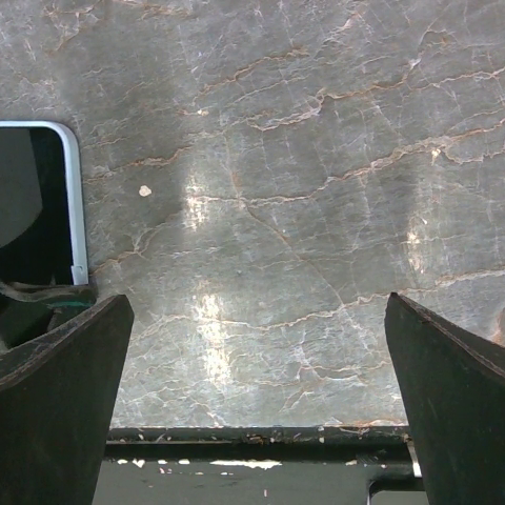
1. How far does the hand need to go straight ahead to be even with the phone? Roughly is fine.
~4 inches
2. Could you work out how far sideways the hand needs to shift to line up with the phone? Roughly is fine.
6 inches left
